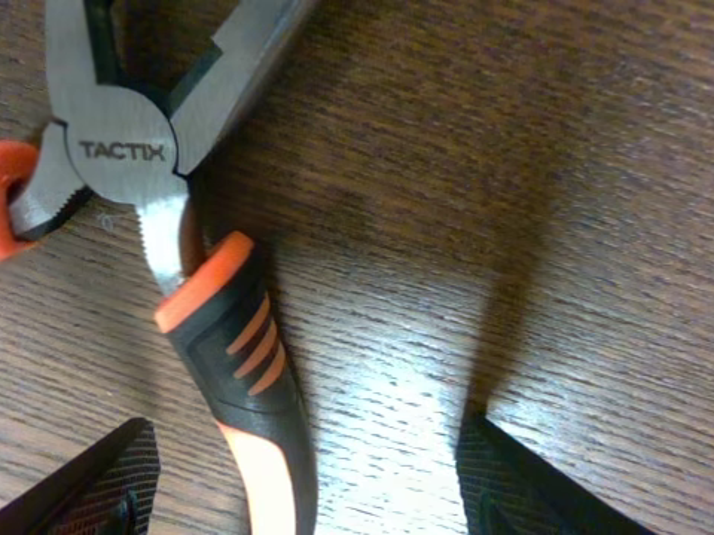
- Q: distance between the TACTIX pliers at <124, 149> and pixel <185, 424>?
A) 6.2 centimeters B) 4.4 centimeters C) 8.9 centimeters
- A
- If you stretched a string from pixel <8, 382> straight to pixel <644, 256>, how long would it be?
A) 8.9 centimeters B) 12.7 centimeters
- B
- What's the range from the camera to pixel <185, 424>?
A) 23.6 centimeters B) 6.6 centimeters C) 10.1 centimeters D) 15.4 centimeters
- C
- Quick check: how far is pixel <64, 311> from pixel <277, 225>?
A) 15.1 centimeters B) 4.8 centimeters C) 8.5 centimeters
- B
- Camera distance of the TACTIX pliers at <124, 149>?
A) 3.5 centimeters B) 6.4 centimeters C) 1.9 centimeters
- B
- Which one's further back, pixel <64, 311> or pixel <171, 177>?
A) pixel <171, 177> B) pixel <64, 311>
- B
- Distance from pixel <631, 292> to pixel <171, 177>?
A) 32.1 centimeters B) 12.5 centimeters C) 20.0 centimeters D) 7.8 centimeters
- D
